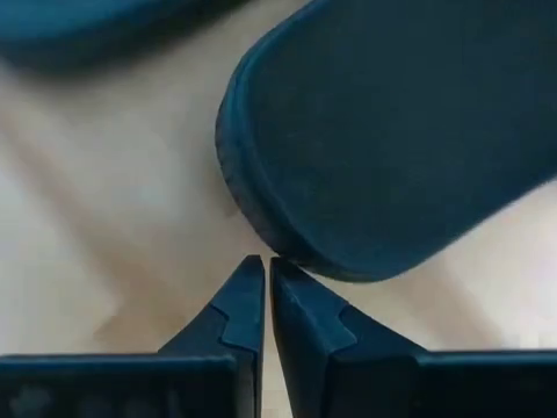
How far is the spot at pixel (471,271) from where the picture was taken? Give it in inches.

Approximately 5.4 inches.

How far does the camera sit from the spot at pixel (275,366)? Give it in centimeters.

Approximately 12.6 centimeters.

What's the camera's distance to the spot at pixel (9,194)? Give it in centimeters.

Approximately 10.6 centimeters.

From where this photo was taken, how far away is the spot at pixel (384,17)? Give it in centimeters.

Approximately 11.8 centimeters.

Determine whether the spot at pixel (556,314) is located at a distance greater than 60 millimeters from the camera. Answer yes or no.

Yes.

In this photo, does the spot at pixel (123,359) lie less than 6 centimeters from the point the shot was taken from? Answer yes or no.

Yes.

